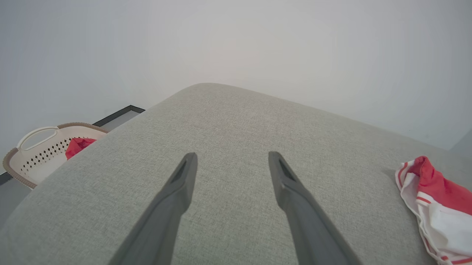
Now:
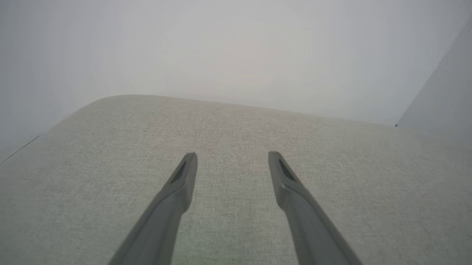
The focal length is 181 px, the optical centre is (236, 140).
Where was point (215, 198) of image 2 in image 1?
[297, 151]
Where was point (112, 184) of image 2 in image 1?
[231, 130]
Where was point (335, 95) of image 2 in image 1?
[390, 114]
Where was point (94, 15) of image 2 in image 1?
[202, 20]
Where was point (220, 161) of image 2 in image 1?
[298, 134]
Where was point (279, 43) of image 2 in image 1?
[346, 60]
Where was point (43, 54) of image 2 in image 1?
[153, 44]
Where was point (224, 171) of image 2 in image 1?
[301, 140]
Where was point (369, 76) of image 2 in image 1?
[427, 101]
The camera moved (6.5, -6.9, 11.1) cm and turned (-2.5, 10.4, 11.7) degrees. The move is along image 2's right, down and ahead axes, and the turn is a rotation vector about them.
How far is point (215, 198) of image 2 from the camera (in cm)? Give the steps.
In image 1: (297, 151)
Lens distortion: small
With the camera's turn undone = (297, 151) rotated by (2.5, -10.4, -11.7) degrees = (262, 134)
Shift in y = 134 - 198 = -64 px
Pixels from centre = 134 - 140 = -6 px
Depth = (focal length × move down - pixels from centre × move ahead) / shift = (181 × (-6.9) - (-6) × 11.1) / (-64) = (-1248.9 - (-66.6)) / (-64) = -1182.3 / (-64) = 18.5 cm
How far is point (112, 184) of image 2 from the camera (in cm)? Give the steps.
In image 1: (231, 130)
Lens distortion: small
With the camera's turn undone = (231, 130) rotated by (2.5, -10.4, -11.7) degrees = (195, 126)
Shift in x = 195 - 112 = 83 px
Pixels from centre = 195 - 236 = -41 px
Depth = (focal length × move right - pixels from centre × move ahead) / shift = (181 × 6.5 - (-41) × 11.1) / 83 = (1176.5 - (-455.1)) / 83 = 1631.6 / 83 = 19.7 cm
